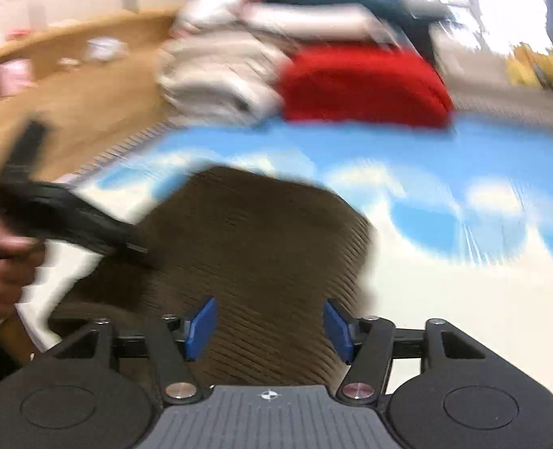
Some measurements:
distance camera the spot at pixel <439, 231>
I need it in m. Answer in JSON. Answer: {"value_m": 0.457}
the depth at the spot at pixel <90, 144> in m? Answer in JSON. Answer: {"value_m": 1.017}
Q: distance between the spot at pixel <197, 27> and the spot at pixel <439, 231> in m? Answer in JSON. Answer: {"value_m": 1.247}
